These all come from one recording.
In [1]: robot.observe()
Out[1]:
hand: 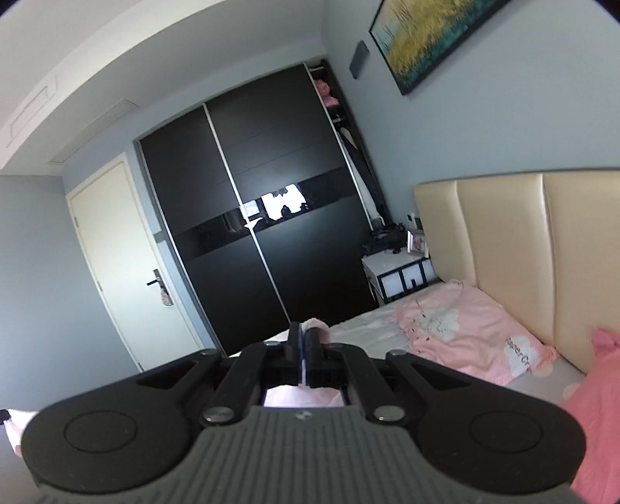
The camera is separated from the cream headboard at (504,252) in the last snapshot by 0.78 m.
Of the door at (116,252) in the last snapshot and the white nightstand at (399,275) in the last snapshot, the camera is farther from the door.
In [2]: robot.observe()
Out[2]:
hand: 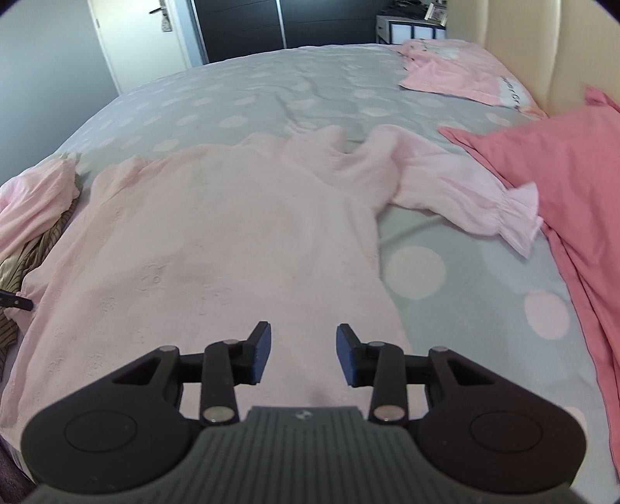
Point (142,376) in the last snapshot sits 0.07 m from the camera.
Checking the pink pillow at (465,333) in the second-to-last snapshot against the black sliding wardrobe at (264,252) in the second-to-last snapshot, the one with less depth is the pink pillow.
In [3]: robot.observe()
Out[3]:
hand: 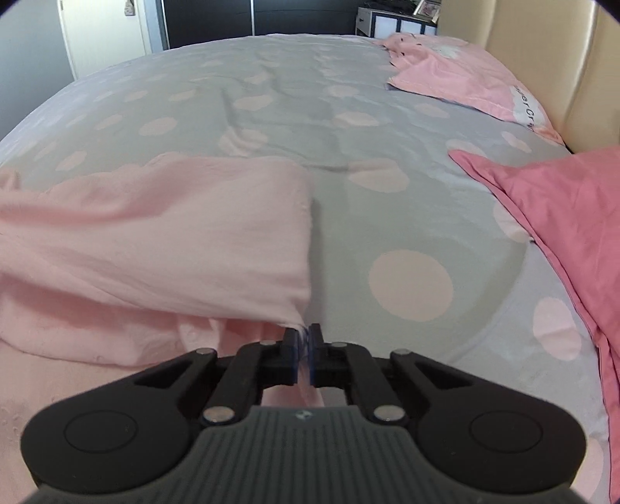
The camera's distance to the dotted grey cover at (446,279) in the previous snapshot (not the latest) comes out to 0.29 m.
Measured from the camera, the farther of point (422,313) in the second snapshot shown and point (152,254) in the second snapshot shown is point (152,254) in the second snapshot shown.
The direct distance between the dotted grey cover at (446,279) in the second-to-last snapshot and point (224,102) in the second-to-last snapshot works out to 0.74 m.
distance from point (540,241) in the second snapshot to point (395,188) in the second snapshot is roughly 0.23 m
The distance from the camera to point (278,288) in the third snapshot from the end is 2.32 m.
